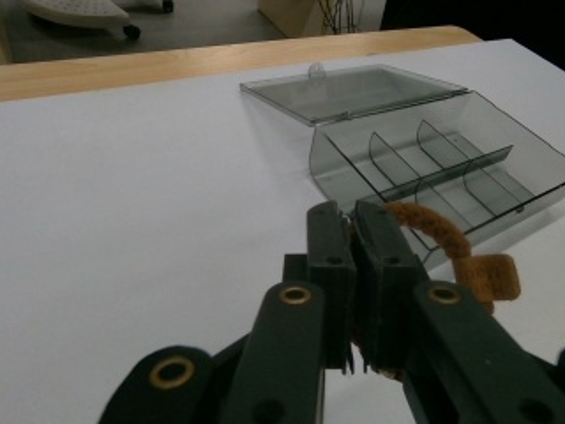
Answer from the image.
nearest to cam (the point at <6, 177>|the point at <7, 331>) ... The point at <7, 331>.
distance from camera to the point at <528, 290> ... 25.3 cm.
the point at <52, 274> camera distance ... 22.0 cm.
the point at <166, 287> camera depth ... 22.3 cm.
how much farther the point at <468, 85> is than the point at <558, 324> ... 21.3 cm.
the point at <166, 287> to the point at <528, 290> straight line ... 23.8 cm.
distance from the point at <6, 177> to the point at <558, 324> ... 37.5 cm.
